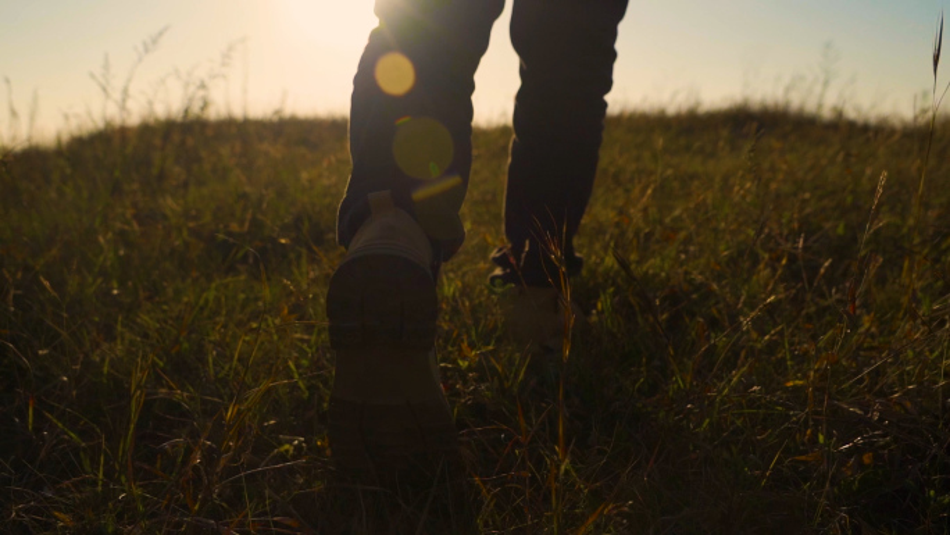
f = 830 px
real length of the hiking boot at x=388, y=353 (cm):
30.0
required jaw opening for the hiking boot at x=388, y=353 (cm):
9.8
